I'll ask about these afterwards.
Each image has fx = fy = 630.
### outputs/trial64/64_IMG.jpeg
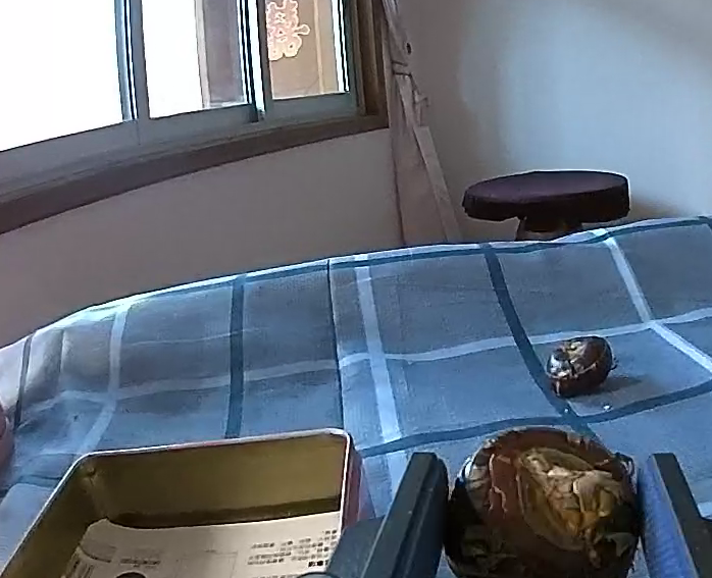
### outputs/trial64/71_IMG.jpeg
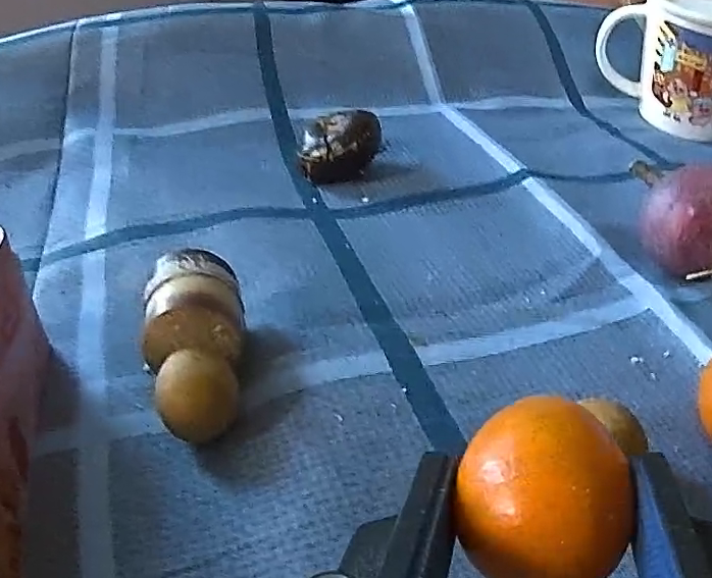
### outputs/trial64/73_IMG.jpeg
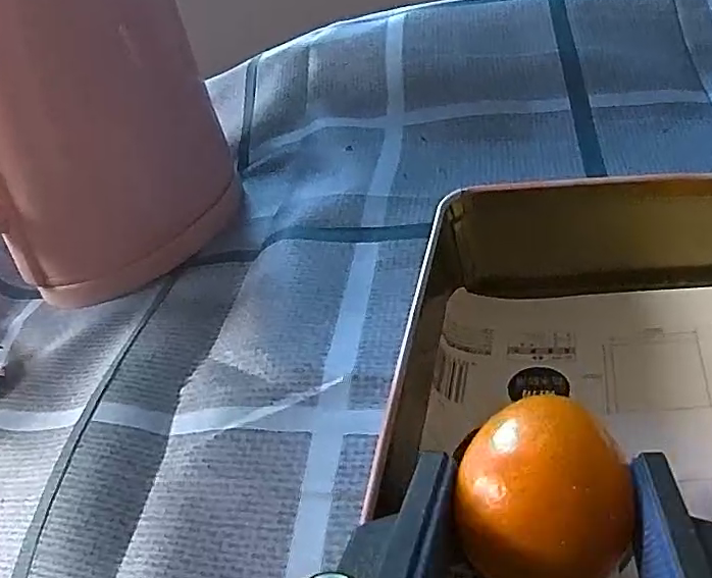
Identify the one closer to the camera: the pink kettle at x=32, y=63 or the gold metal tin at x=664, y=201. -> I'd say the gold metal tin.
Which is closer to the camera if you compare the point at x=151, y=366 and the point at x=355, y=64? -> Looks like the point at x=151, y=366.
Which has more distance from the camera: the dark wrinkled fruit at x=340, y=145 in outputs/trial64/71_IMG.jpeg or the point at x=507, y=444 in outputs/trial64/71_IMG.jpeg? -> The dark wrinkled fruit at x=340, y=145 in outputs/trial64/71_IMG.jpeg is deeper.
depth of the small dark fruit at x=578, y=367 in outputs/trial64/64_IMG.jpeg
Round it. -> The depth is 0.4 m.
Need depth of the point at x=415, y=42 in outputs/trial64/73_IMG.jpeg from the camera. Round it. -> About 0.4 m.
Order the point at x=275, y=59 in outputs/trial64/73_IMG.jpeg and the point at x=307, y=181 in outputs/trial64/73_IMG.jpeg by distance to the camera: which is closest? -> The point at x=307, y=181 in outputs/trial64/73_IMG.jpeg is in front.
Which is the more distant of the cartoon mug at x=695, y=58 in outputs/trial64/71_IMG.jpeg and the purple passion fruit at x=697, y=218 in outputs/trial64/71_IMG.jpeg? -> That's the cartoon mug.
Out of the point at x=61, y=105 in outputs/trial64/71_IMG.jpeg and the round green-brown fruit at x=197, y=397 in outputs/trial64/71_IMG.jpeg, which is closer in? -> The round green-brown fruit at x=197, y=397 in outputs/trial64/71_IMG.jpeg sits closer.
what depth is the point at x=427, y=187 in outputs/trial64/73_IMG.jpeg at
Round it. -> Its depth is about 0.3 m.
